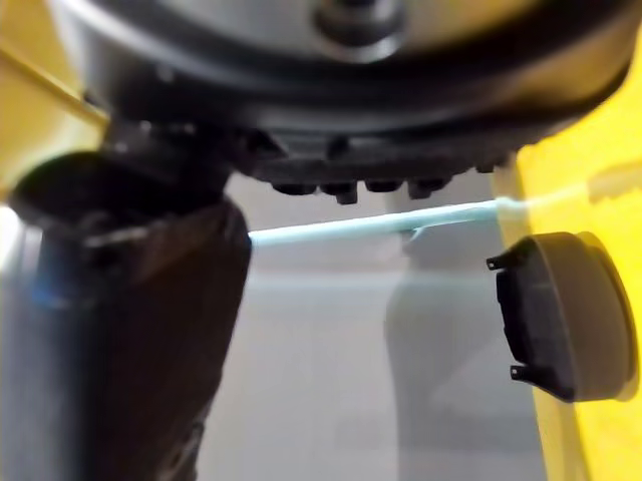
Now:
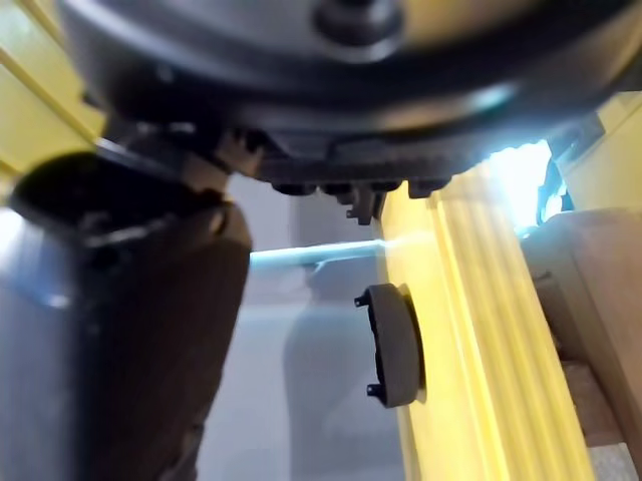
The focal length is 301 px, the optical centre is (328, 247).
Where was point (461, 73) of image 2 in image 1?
on the gripper
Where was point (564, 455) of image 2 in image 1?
out of view
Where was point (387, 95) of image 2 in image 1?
on the gripper
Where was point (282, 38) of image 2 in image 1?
moved
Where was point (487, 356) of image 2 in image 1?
out of view
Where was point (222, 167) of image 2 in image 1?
on the gripper
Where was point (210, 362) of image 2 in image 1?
on the gripper
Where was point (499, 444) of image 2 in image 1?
out of view
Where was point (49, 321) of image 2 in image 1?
on the gripper
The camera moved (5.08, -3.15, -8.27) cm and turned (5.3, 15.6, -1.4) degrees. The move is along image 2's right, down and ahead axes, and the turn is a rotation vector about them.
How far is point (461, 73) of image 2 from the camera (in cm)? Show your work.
Same point in image 1: it moves with the camera, so can't triangulate
Depth ≈ 4.3 cm
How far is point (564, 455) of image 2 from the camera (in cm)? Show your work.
Same point in image 1: out of view, so can't triangulate
Depth ≈ 12.5 cm
